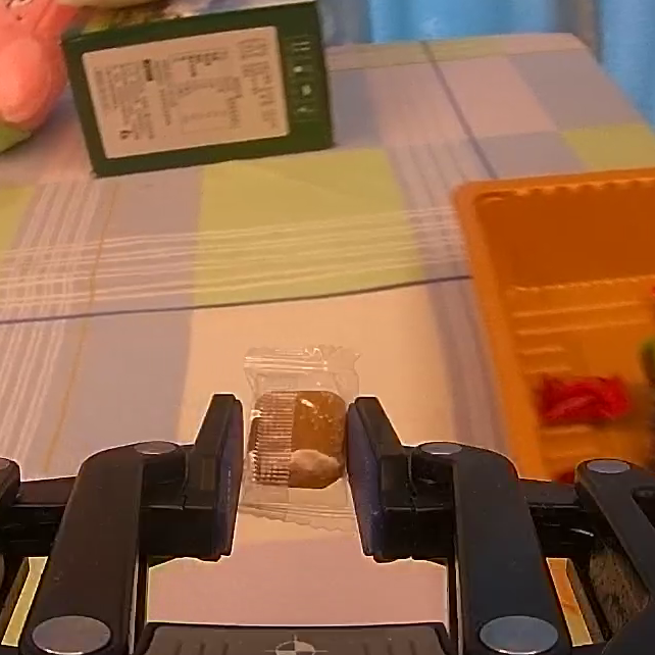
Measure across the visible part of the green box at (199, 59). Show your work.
Actual size ≈ 20.2 cm
Edge pixels: (69, 83), (321, 37)
Apparent size = √((321 − 69)² + (83 − 37)²) = 256 px
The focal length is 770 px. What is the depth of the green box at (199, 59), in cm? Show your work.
Distance = focal length × actual size / apparent size = 770 × 20.2 / 256 = 60.8 cm
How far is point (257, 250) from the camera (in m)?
0.523
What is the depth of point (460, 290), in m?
0.469
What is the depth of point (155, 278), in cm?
51.0
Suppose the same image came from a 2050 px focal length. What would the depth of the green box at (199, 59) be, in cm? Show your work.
Distance = focal length × actual size / apparent size = 2050 × 20.2 / 256 = 161.8 cm
